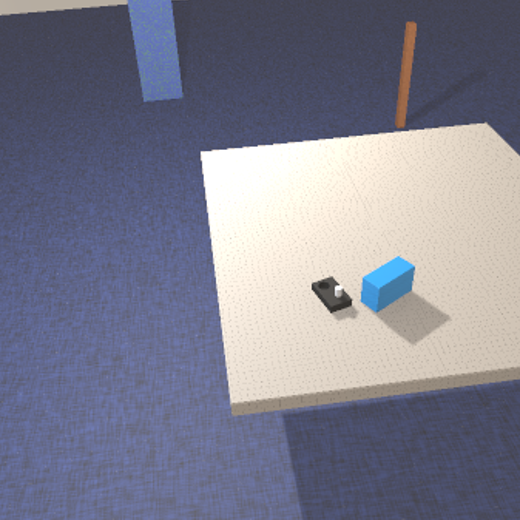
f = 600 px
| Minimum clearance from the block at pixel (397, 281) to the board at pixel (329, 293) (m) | 0.019 |
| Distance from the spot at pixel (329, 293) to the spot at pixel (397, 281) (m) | 0.115 |
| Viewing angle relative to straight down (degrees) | 51 |
